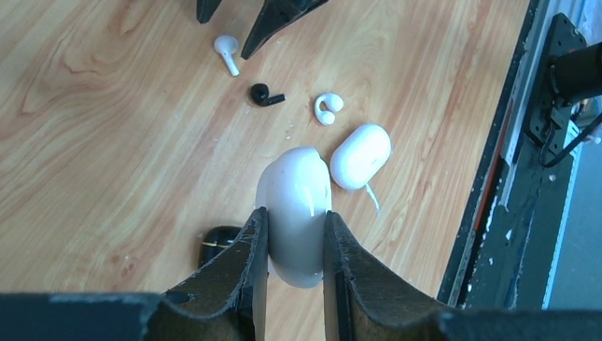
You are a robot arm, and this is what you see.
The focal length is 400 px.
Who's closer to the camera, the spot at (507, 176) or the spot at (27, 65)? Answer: spot at (27, 65)
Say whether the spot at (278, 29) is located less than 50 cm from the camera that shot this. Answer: yes
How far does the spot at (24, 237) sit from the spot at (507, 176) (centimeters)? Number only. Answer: 46.7
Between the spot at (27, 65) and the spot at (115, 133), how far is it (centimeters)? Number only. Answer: 6.7
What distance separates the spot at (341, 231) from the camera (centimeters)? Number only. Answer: 12.1
